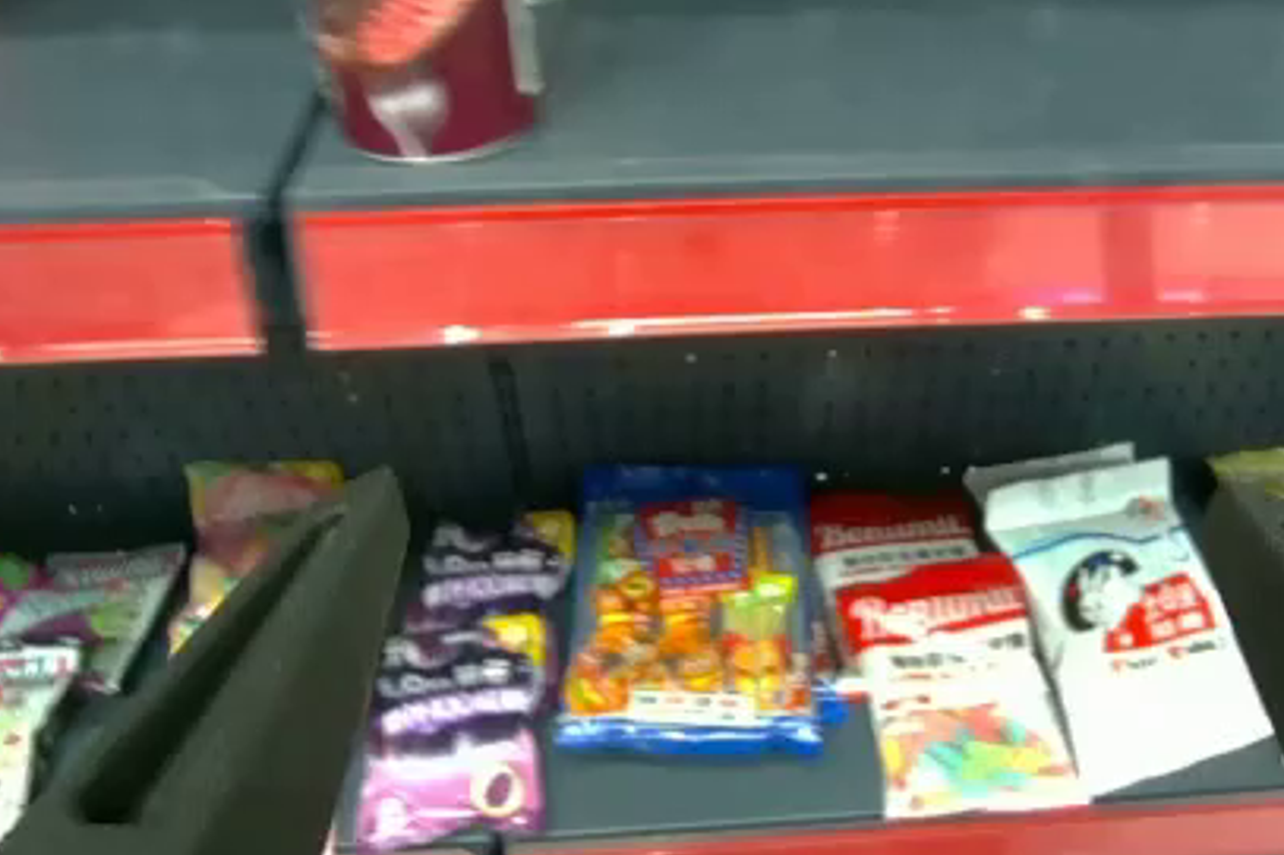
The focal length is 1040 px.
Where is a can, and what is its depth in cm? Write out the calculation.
Pixel: (424, 33)
Edge pixels: (326, 66), (537, 66)
Size in pixels = 537 − 326 = 211 px
Real size ≈ 6.2 cm
Distance from the camera = focal length × real size / size in pixels = 1040 × 6.2 / 211 = 30.6 cm
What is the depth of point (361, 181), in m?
0.310
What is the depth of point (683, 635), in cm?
65.8
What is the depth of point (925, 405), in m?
0.754
